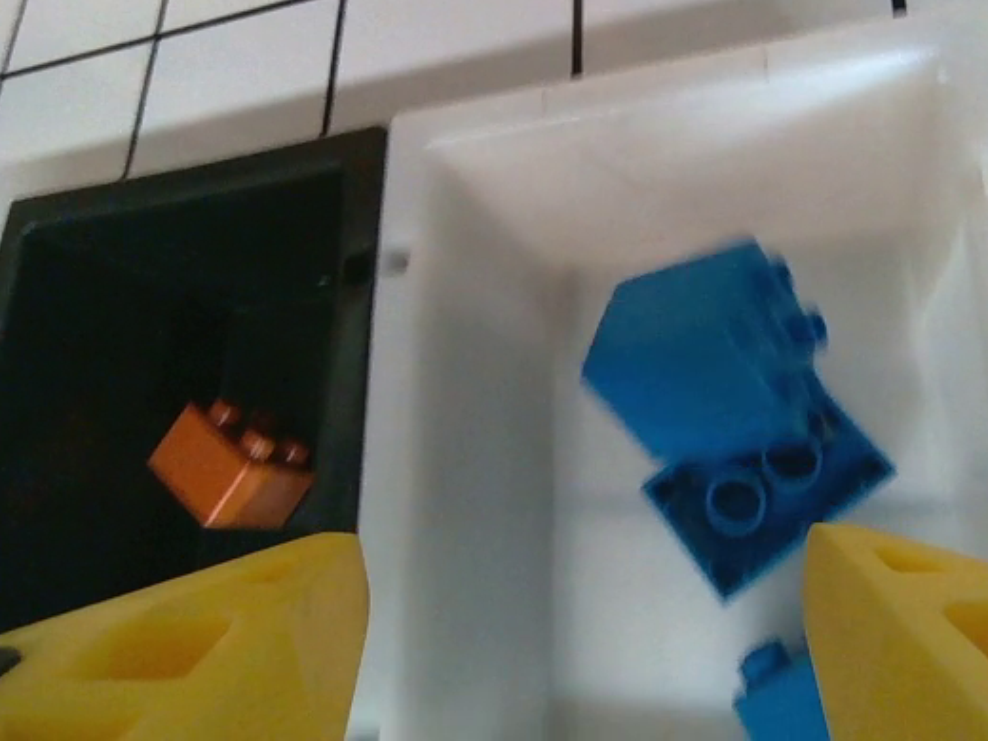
If a grasp were aimed at the exact centre of this view, on which side of the blue brick @ 707,352 would the gripper close, left or right? left
If we cropped this photo down to only its left half, would the blue brick @ 707,352 still be in it? no
To move the black tray @ 71,284 away from the middle of the image, do I slide it right or left? left
